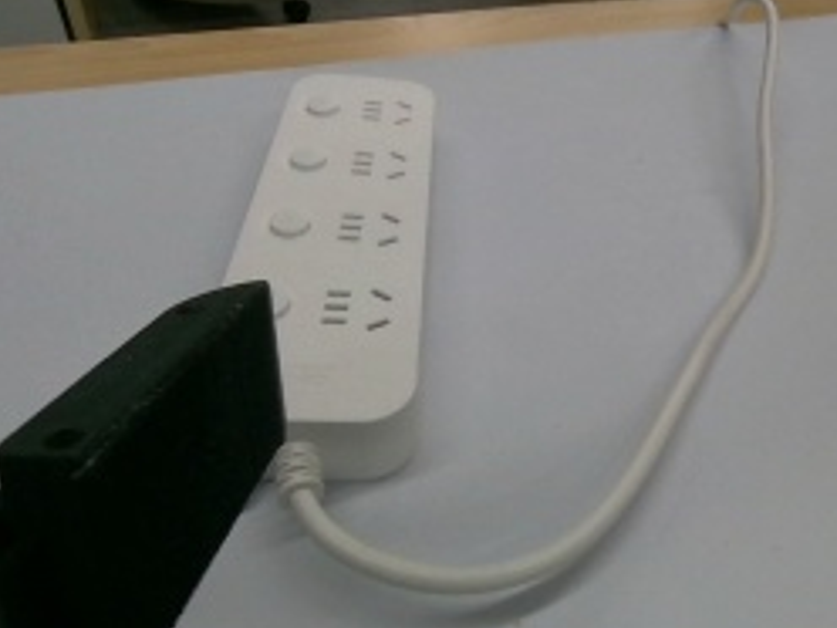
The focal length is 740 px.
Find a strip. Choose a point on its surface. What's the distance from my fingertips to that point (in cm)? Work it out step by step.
Where the fingertips would meet: at (589, 315), depth ≈ 11.4 cm
Strip: at (342, 241), depth ≈ 27.1 cm
Forward = object depth - fingertip depth = 27.1 - 11.4 = 15.7 cm
Right of the fingertips ≈ -7.8 cm
Down from the fingertips ≈ -1.7 cm
Straight-line distance = √(forward² + right² + down²) = √(15.7² + (-7.8)² + (-1.7)²) = 17.6 cm
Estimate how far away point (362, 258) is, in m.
0.265
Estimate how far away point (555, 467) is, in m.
0.248
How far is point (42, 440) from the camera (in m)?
0.063
